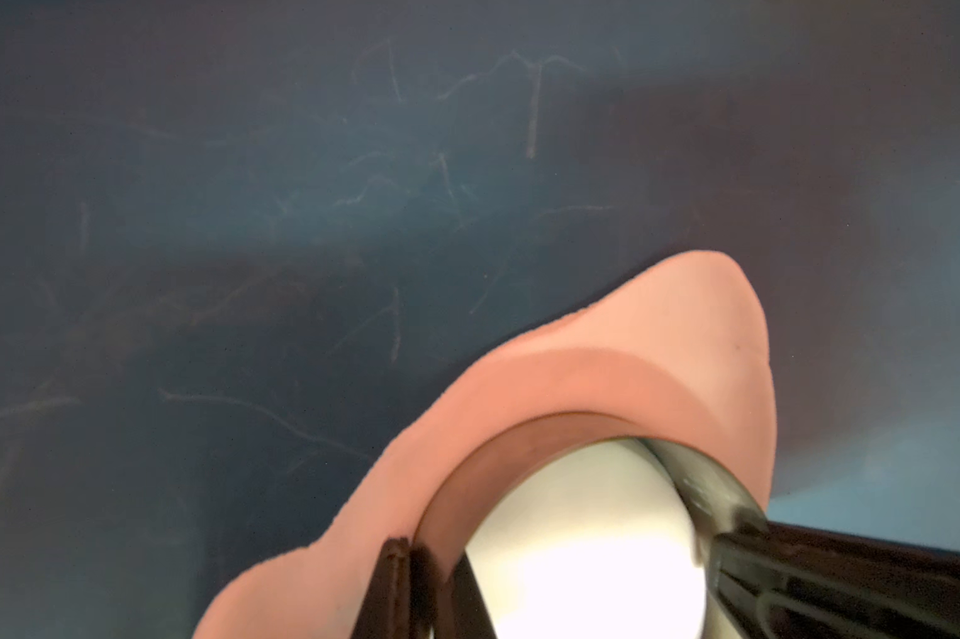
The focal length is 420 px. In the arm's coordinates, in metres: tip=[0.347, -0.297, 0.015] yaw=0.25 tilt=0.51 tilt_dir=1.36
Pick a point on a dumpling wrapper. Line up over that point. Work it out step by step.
Dumpling wrapper: at (656, 359)
Going straight down, the gripper lands at: (423, 557)
Offset right in the image ≈ 0.062 m
Offset up in the image ≈ 0.040 m
Image right, in the arm's axes = (cos(yaw), sin(yaw)) = (cos(0.25), sin(0.25)) = (0.969, 0.247)
Image up, in the arm's axes = (-sin(yaw), cos(yaw)) = (-0.247, 0.969)
Move = offset right * image right + offset up * image up = 0.062 * (0.969, 0.247) + 0.040 * (-0.247, 0.969) = (0.050, 0.054) m
Goal = tip + move = (0.347, -0.297) + (0.050, 0.054) = (0.397, -0.243) m
Distance to move = sqrt(0.050^2 + 0.054^2) = 0.074 m
Lined up to begin with (within 0.02 m)? 0.074 >= 0.02, so no
